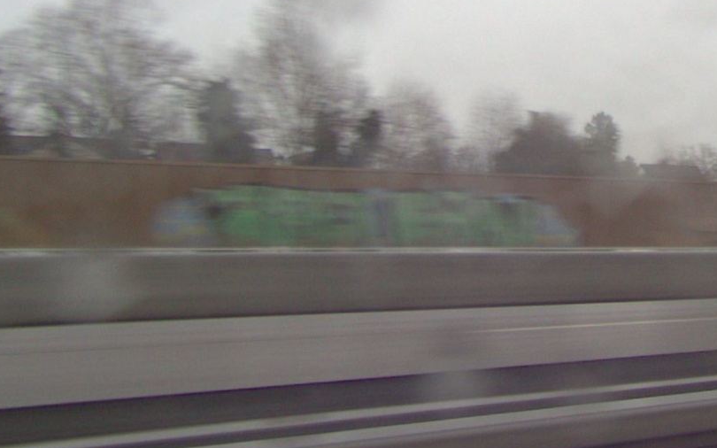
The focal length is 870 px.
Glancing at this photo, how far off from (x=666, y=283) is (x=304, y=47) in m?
59.6

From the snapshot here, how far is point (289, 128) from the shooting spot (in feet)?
203

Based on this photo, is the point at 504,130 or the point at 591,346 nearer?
the point at 591,346

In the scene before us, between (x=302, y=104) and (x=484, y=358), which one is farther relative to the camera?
(x=302, y=104)

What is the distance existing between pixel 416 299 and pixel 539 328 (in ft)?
2.02

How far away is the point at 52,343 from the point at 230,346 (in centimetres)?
46

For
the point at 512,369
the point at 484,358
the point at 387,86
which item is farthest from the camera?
the point at 387,86

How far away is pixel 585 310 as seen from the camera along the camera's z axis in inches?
120

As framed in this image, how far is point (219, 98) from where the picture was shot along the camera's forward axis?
60966 millimetres

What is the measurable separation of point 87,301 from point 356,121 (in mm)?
57810

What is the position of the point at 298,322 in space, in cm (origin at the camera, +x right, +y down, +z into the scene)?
(-17, 28, 261)

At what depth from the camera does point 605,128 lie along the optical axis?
68.1 m

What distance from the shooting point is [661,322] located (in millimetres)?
3287

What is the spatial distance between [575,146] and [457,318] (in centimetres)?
5683

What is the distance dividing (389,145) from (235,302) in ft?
191

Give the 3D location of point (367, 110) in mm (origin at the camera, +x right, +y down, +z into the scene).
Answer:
(798, -7400, 59811)

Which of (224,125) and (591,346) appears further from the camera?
(224,125)

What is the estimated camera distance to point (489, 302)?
2.89m

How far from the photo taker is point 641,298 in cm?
316

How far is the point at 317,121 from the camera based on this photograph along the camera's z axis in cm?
5888

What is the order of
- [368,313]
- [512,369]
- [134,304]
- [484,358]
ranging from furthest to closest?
[512,369], [484,358], [368,313], [134,304]

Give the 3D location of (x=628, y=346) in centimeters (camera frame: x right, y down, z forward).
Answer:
(117, 51, 365)

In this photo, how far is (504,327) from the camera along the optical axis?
293 cm
